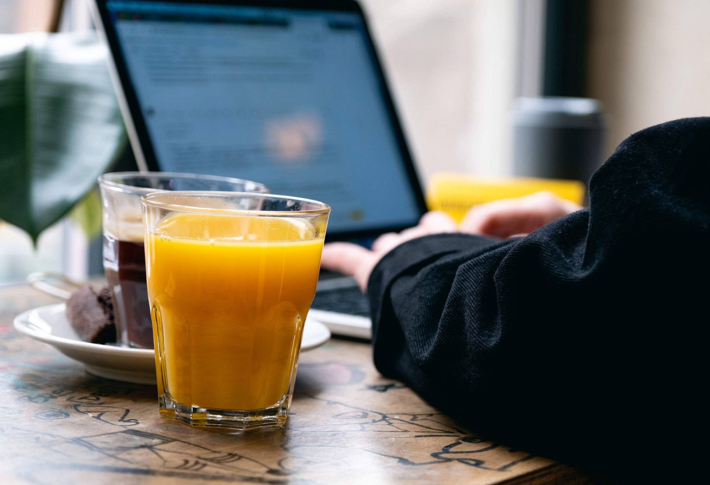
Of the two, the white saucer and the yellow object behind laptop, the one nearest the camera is the white saucer.
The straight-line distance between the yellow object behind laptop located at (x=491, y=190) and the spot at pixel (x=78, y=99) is 13.6 inches.
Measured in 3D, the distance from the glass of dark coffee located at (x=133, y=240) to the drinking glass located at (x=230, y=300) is 3.2 inches.
